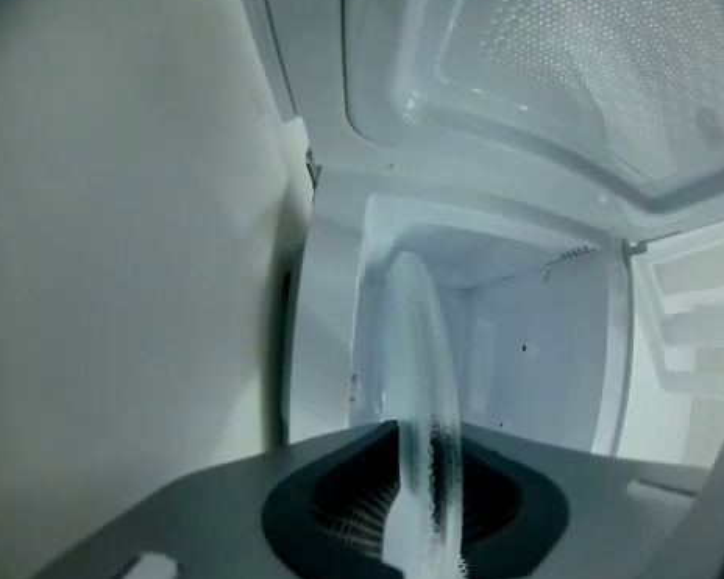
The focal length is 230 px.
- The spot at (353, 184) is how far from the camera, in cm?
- about 12.3 centimeters
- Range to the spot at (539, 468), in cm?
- about 4.2 centimeters
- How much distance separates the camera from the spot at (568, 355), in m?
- about 0.140 meters
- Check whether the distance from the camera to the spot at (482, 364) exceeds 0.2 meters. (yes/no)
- yes
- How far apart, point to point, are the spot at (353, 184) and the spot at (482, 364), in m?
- about 0.301 meters
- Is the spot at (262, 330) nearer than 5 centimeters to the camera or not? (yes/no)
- no
